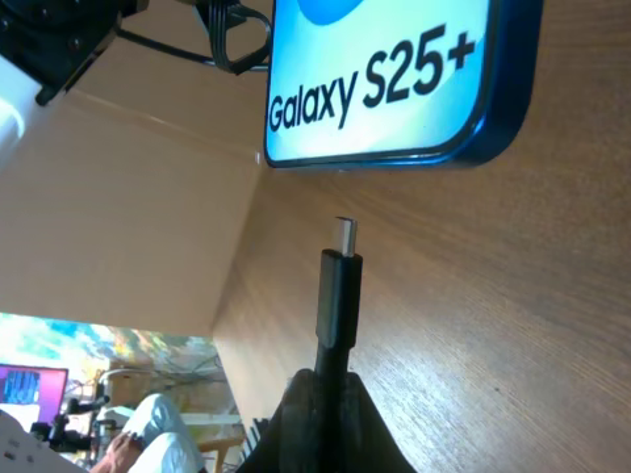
> Would you say the point at [153, 76] sits under 400 millimetres away from the camera?
no
> Need depth of the point at [46, 235] from the camera. Reply in plain English.
In this image, the depth of the point at [46, 235] is roughly 731 millimetres.
> When you look at this photo, can you tell me which of the two, the point at [97, 71] or the point at [142, 304], is positioned farther away from the camera that took it? Reply in plain English.
Checking the point at [97, 71] against the point at [142, 304], the farther from the camera turns out to be the point at [142, 304].
> How far away from the viewer does the point at [383, 117] sit? Reply in plain English.
In this image, the depth of the point at [383, 117] is roughly 70 millimetres.
